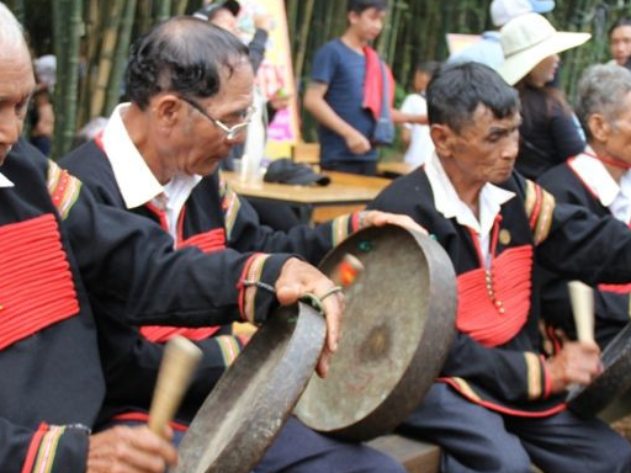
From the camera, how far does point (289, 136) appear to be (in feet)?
25.2

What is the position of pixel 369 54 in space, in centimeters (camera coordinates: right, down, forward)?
(33, -112, 705)

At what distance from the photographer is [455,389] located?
318 cm

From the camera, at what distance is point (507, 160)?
10.9 feet

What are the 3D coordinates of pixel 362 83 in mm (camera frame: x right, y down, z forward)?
(287, -928, 6907)

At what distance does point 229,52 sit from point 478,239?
928mm

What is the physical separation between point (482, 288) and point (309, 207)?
2015 millimetres

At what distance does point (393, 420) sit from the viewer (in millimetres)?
2662

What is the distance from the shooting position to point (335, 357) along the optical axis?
9.88 ft

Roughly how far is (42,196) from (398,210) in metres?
1.18

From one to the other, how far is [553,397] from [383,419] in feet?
2.79

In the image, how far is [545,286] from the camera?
380 cm

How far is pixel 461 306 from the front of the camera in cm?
329

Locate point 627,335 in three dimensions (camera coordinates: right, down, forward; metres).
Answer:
(0.95, 0.30, 3.51)

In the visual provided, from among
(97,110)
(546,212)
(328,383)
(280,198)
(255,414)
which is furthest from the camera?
(97,110)

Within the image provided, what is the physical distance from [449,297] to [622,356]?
0.74 meters

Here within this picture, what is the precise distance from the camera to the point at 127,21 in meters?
6.23

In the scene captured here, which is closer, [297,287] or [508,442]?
[297,287]

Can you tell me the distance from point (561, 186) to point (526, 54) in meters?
1.14

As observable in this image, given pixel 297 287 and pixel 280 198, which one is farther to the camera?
pixel 280 198

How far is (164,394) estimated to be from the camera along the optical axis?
2.09 meters

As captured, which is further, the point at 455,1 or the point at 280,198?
the point at 455,1

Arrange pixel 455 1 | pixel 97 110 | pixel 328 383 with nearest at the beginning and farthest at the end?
pixel 328 383 < pixel 97 110 < pixel 455 1
